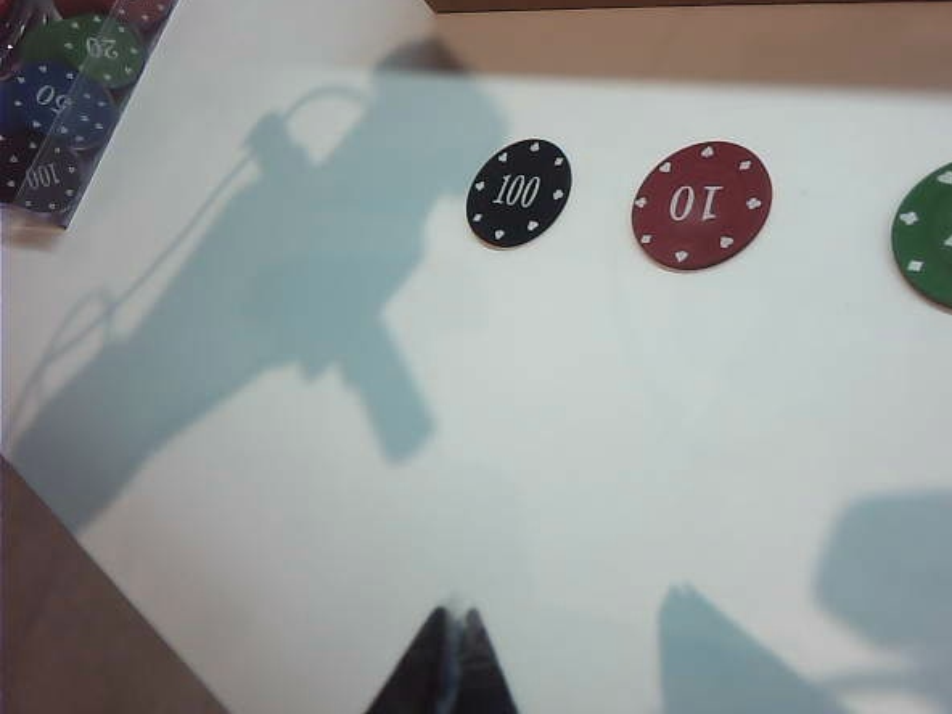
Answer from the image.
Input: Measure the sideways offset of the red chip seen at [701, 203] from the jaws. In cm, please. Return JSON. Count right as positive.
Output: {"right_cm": 5.5}
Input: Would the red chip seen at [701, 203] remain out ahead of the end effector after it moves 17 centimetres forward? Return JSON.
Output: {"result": false}
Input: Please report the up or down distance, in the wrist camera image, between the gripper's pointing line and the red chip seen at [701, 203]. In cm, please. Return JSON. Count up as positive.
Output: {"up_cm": 0.5}
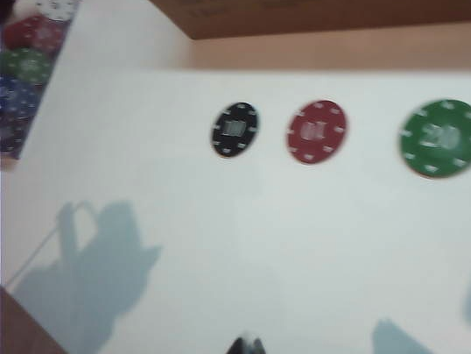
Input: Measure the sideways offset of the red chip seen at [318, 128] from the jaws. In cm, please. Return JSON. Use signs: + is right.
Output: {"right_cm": 2.5}
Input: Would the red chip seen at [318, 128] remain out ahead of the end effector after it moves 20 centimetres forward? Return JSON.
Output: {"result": false}
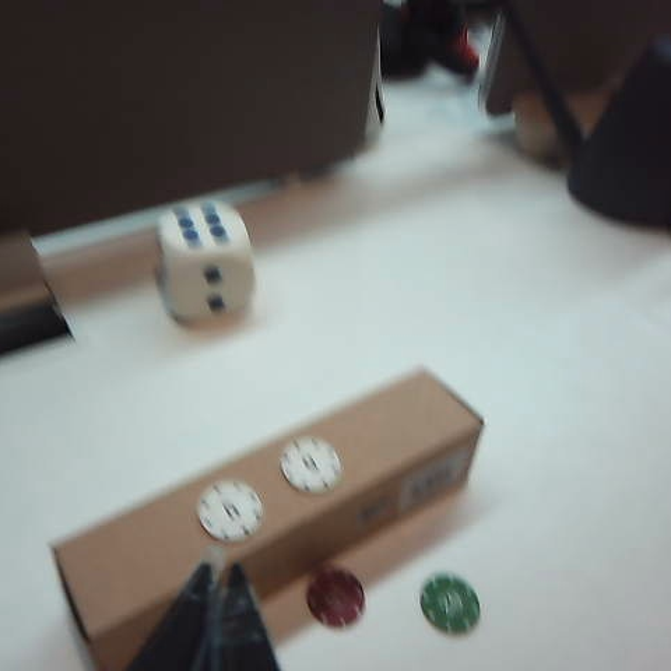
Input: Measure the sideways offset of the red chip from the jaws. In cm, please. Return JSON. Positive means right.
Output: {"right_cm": 4.6}
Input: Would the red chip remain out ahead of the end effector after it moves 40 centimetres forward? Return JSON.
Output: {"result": false}
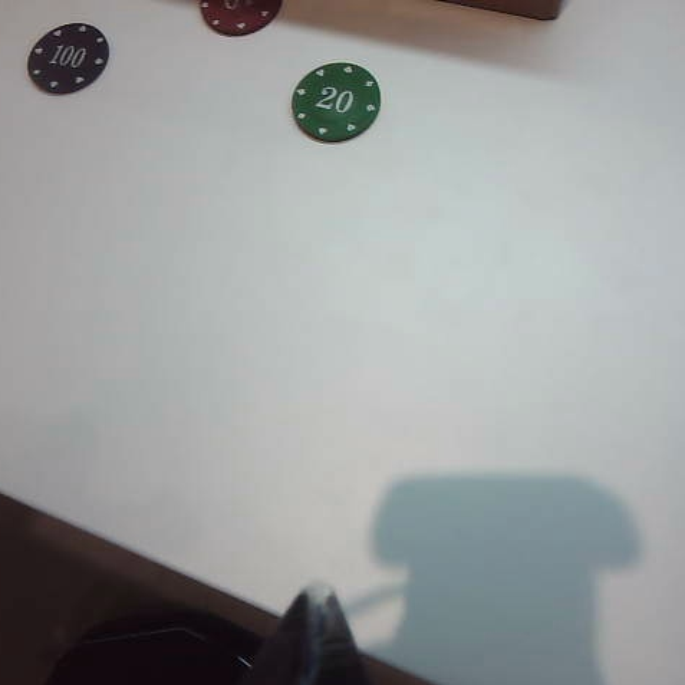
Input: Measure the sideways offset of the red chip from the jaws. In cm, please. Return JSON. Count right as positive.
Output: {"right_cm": -6.3}
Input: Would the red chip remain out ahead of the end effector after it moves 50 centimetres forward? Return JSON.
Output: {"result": false}
